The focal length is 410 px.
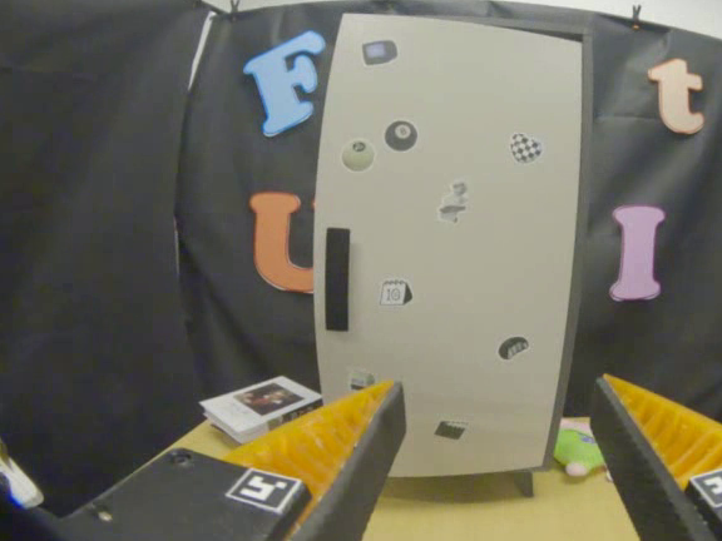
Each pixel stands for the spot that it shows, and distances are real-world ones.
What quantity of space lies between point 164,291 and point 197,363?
0.955ft

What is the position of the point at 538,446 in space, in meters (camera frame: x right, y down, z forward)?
(0.270, 0.349, 0.586)

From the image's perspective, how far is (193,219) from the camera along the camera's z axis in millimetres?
1182

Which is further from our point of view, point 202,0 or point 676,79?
point 202,0

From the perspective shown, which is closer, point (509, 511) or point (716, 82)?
point (509, 511)

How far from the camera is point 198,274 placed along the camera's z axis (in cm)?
120.8

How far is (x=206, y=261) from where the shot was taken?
1.19m

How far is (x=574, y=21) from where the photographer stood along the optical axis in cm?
89.4

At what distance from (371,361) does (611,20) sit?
4.195ft

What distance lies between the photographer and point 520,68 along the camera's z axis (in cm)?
48.8

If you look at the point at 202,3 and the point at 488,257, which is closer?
the point at 488,257

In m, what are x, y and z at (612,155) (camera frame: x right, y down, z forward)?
(0.669, -0.361, 0.923)

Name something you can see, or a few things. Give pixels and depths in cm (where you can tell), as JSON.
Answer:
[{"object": "beige shoe cabinet door", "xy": [456, 248], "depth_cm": 54.5}, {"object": "black handle", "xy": [337, 278]}]

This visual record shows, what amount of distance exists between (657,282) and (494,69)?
2.893 feet

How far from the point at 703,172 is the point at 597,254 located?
0.46m

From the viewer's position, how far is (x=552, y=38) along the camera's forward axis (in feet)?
1.53

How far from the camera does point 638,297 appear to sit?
96.1 cm

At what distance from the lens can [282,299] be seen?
1.14 meters
